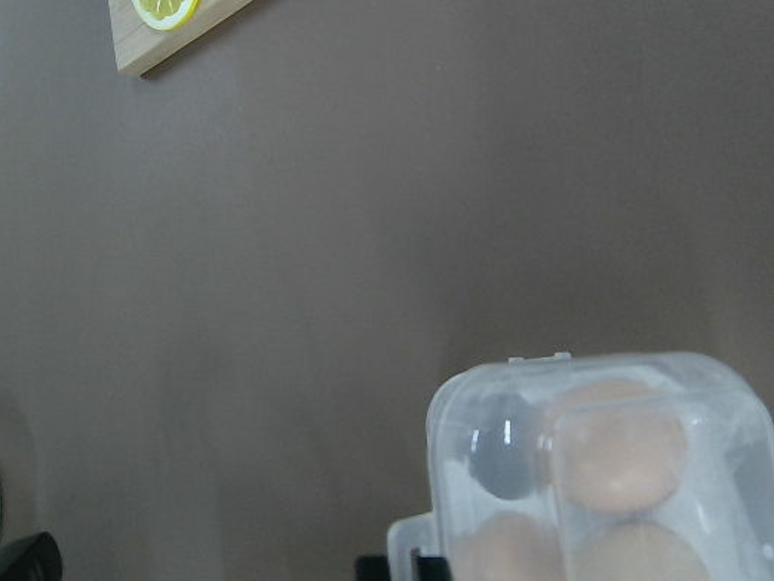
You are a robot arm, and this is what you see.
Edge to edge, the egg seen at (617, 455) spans 1.7 inches.
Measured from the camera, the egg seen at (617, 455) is 8.7 inches away.
